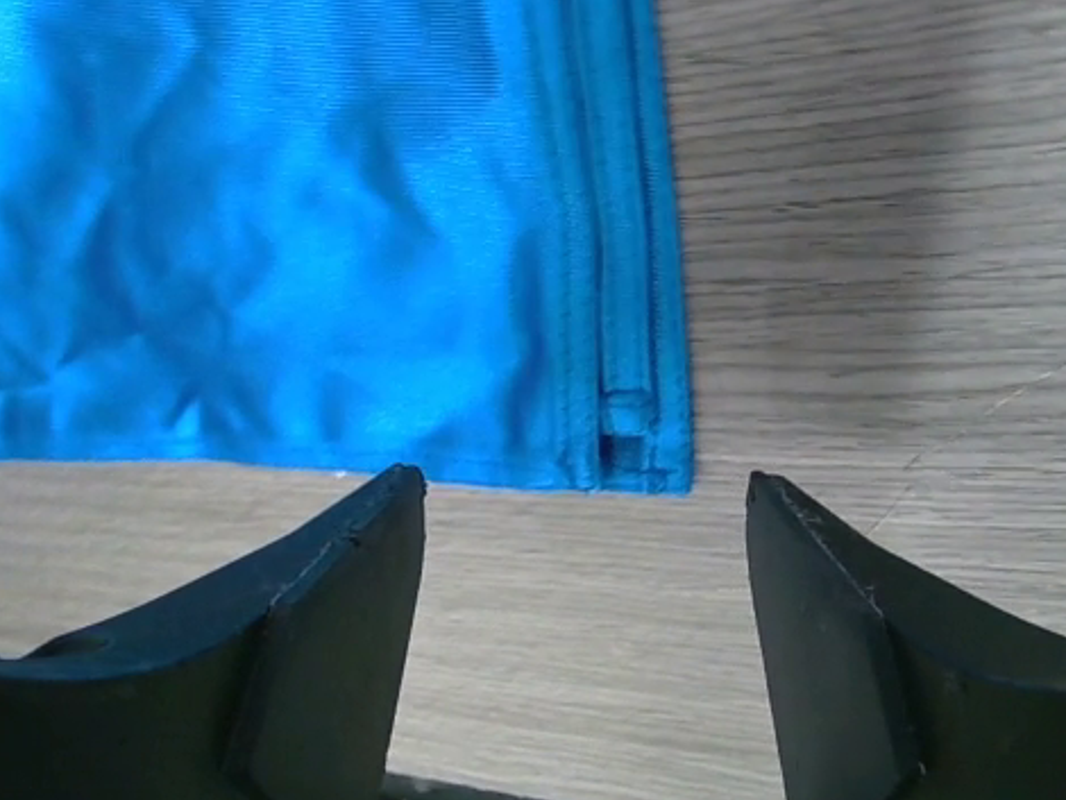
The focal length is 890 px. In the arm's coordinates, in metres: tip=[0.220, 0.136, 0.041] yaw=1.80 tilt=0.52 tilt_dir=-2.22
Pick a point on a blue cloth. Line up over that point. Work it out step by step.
Blue cloth: at (268, 146)
Going straight down, the gripper lands at: (630, 423)
Offset right in the picture ≈ -0.072 m
Offset up in the picture ≈ 0.049 m
Picture right, in the arm's axes = (cos(yaw), sin(yaw)) = (cos(1.80), sin(1.80)) = (-0.227, 0.974)
Picture up, in the arm's axes = (-sin(yaw), cos(yaw)) = (-0.974, -0.227)
Move = offset right × picture right + offset up × picture up = -0.072 × (-0.227, 0.974) + 0.049 × (-0.974, -0.227) = (-0.031, -0.081) m
Target = tip + move = (0.220, 0.136) + (-0.031, -0.081) = (0.189, 0.055) m
Distance to move = √((-0.031)² + (-0.081)²) = 0.087 m
Lined up before moving (within 0.02 m)? 0.087 ≥ 0.02, so no
